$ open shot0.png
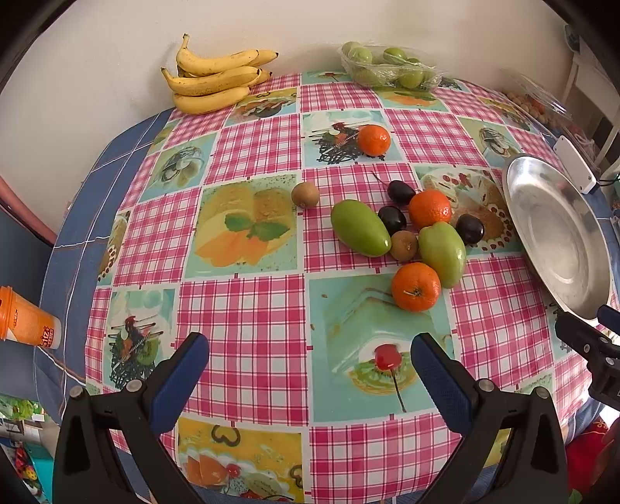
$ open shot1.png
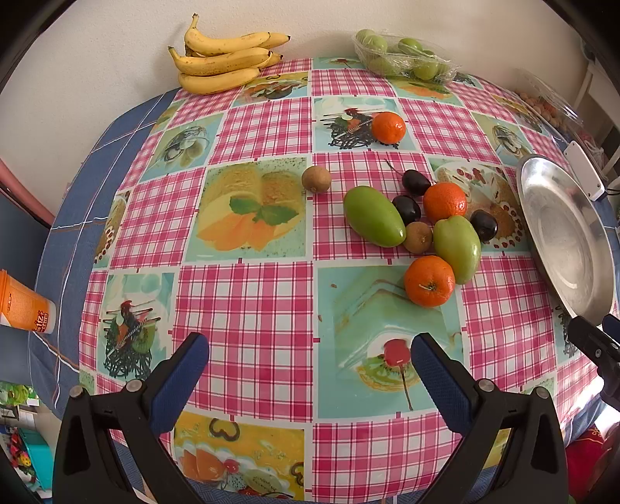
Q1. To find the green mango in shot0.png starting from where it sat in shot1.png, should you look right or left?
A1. left

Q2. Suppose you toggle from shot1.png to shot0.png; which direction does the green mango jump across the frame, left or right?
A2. left

